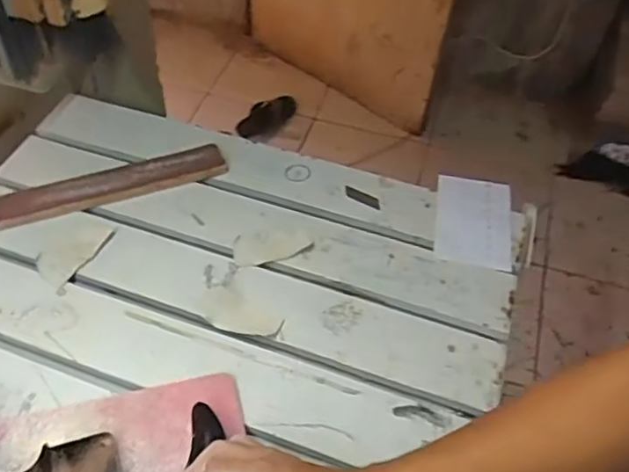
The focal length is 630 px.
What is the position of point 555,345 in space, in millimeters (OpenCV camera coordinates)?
(613, 282, 1645)

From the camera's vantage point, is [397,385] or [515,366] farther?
[515,366]

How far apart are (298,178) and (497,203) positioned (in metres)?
0.263

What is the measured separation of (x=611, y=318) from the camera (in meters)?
1.713

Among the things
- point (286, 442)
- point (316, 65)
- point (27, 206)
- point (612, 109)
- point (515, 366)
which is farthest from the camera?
point (316, 65)

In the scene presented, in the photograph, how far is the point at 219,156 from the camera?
84.1cm

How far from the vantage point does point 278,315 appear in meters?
0.709

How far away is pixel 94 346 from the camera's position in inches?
26.21

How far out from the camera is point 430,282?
0.760m

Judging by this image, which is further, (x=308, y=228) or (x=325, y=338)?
(x=308, y=228)

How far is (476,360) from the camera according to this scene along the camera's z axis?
0.691 m

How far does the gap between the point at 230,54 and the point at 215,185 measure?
1564 millimetres

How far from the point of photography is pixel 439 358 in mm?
693

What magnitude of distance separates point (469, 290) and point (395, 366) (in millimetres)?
142

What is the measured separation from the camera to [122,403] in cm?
61.6

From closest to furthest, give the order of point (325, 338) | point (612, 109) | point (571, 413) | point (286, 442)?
point (571, 413) < point (286, 442) < point (325, 338) < point (612, 109)

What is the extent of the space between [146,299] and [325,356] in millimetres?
215

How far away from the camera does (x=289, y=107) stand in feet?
6.994

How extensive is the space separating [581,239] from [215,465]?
61.99 inches

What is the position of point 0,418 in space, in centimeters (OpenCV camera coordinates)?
(-31.2, 18.2, 59.8)

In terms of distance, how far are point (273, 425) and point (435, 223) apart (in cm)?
33.9

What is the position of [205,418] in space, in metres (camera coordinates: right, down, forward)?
(-0.103, 0.172, 0.579)

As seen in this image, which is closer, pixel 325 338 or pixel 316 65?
pixel 325 338
